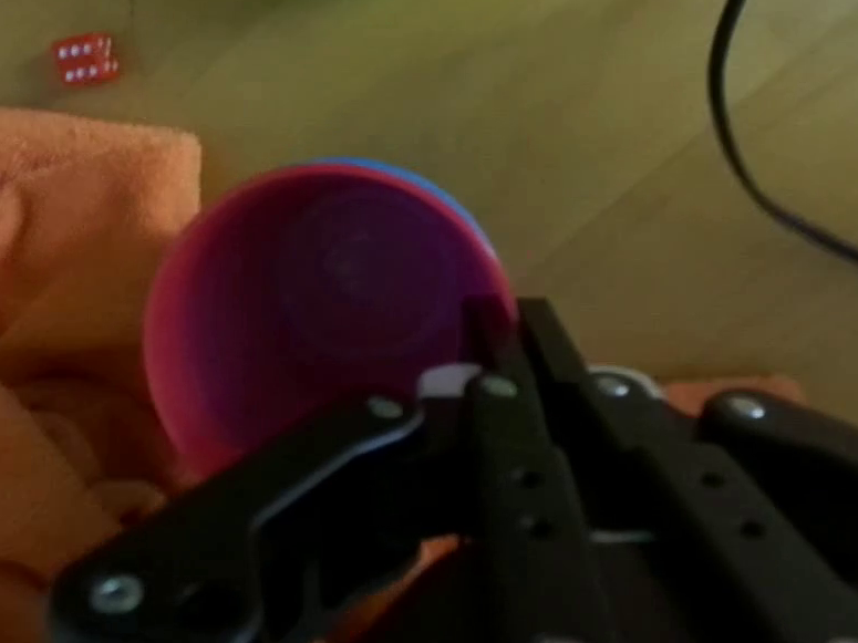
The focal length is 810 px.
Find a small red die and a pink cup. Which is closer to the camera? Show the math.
Small red die: at (86, 61), depth ≈ 25.8 cm
Pink cup: at (318, 280), depth ≈ 21.2 cm
Comparison: 21.2 < 25.8
Answer: pink cup
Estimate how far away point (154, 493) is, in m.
0.259
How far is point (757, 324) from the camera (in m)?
0.280
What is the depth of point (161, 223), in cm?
24.9
